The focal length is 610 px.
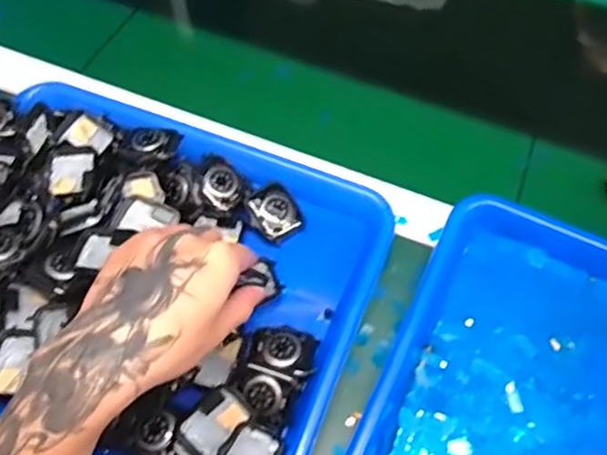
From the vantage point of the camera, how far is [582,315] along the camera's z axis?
1.429ft

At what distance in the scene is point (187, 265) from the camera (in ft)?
1.170

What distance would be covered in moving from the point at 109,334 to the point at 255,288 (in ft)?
0.378

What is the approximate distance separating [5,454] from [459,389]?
0.871ft

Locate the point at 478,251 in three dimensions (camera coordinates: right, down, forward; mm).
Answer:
(134, 17, 459)

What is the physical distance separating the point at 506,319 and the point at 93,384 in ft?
0.898

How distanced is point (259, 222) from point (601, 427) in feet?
0.894

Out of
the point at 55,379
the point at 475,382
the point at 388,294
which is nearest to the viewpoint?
the point at 55,379

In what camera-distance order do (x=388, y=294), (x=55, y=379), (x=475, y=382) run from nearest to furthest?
(x=55, y=379) < (x=475, y=382) < (x=388, y=294)

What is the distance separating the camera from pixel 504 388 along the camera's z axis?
1.358ft

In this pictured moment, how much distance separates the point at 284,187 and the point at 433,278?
134 millimetres

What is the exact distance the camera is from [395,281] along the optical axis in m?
0.464

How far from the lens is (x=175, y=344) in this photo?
13.40 inches

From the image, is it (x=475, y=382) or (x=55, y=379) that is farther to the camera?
(x=475, y=382)

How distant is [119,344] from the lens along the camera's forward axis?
326 mm

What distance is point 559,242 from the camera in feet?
1.505

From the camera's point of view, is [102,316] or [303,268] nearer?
[102,316]

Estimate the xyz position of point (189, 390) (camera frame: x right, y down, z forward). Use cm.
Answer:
(-7.2, 10.3, 41.4)

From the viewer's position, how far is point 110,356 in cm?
32.3

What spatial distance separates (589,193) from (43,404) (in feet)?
1.384

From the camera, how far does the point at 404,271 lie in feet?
1.518

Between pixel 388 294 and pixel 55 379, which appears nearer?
pixel 55 379

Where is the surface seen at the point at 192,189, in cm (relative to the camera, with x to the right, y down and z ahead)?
(-8.1, -3.0, 45.6)
